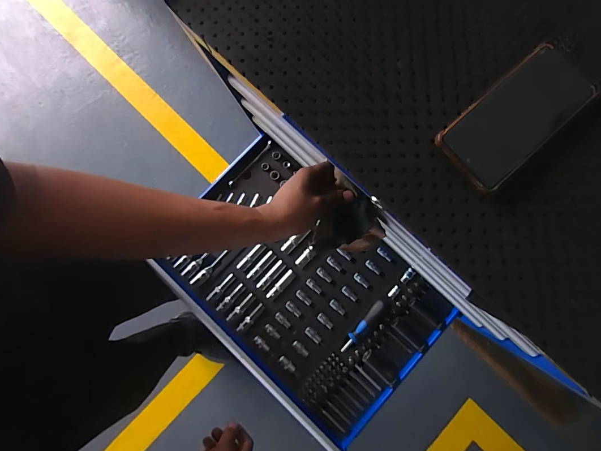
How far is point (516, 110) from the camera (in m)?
0.33
